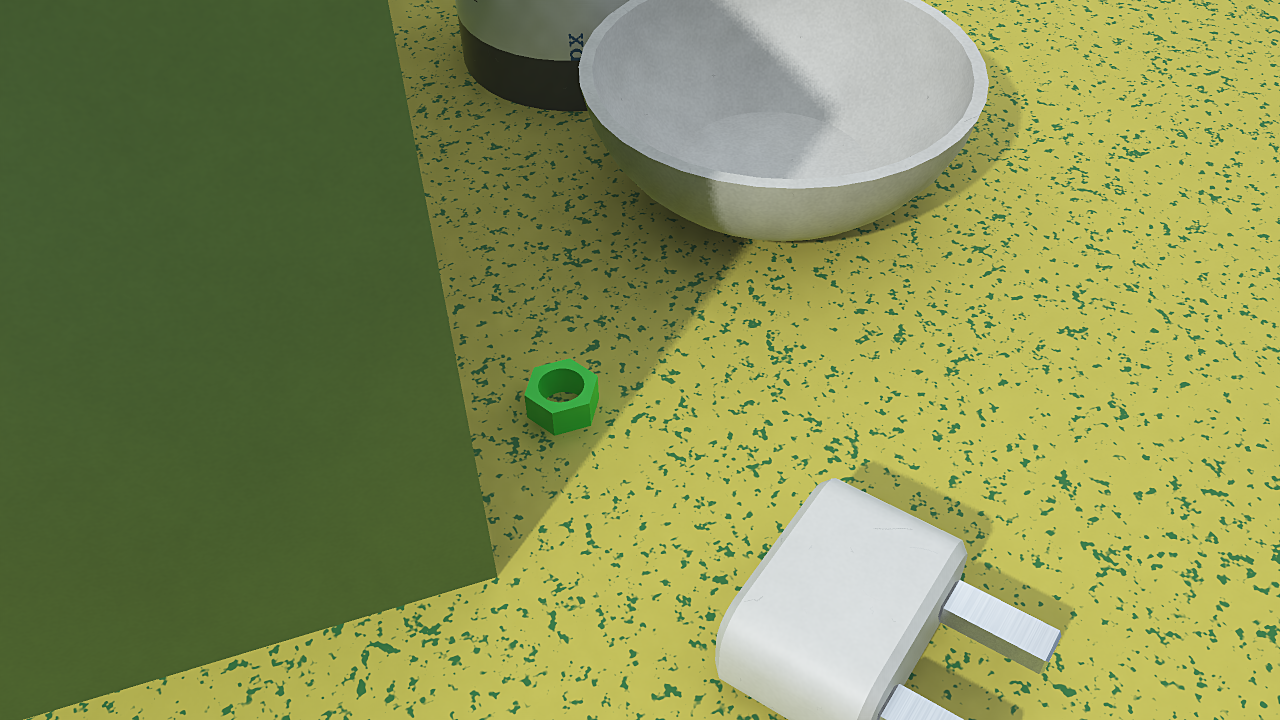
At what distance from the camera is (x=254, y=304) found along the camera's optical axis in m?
0.144

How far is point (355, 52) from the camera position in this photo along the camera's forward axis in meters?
0.126

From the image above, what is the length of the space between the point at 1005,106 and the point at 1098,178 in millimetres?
35

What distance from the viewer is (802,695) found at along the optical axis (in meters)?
0.169

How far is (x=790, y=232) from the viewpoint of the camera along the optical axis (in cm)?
24.0

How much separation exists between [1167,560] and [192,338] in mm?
162

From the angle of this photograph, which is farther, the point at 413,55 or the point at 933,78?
the point at 413,55

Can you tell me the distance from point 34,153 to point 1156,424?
195mm

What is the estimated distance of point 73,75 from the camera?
0.117 m

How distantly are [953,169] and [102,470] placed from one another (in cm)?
20.4

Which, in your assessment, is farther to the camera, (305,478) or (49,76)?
(305,478)

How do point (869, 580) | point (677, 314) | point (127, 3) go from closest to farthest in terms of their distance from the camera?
point (127, 3) < point (869, 580) < point (677, 314)

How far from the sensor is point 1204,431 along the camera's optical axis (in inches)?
8.70

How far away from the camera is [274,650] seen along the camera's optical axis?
192 mm

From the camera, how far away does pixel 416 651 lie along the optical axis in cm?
19.1

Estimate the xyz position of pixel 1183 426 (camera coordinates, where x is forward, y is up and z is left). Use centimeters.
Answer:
(22.2, -1.3, -10.4)

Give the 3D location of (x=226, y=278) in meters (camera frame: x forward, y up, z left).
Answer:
(0.140, 0.010, 0.050)

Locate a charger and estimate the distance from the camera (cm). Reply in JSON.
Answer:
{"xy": [860, 613], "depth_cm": 17.2}
